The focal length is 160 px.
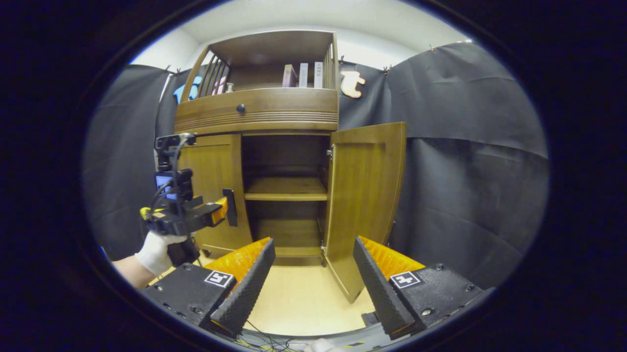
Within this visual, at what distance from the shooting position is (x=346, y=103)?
2.982ft

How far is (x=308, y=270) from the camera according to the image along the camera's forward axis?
0.509 m

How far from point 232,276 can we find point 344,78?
1197mm

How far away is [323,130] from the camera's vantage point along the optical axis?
0.475m

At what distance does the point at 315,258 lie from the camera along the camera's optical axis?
0.554m

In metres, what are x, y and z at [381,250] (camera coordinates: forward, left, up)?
(0.113, -0.057, -0.069)

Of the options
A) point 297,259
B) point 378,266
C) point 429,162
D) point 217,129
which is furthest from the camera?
point 429,162

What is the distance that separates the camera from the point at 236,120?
16.30 inches

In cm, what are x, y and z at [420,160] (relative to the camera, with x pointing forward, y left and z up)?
(83.6, -68.4, 14.4)

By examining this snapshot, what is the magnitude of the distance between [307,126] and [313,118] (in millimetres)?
36

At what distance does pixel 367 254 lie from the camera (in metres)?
0.113

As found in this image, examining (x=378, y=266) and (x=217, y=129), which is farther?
(x=217, y=129)

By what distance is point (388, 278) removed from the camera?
0.250ft

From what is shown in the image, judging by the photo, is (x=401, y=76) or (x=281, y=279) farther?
(x=401, y=76)

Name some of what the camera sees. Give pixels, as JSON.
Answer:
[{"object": "wooden shelf", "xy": [286, 187]}]

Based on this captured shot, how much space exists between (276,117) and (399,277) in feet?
1.624

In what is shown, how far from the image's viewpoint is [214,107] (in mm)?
383

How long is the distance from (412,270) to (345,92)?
1107 millimetres
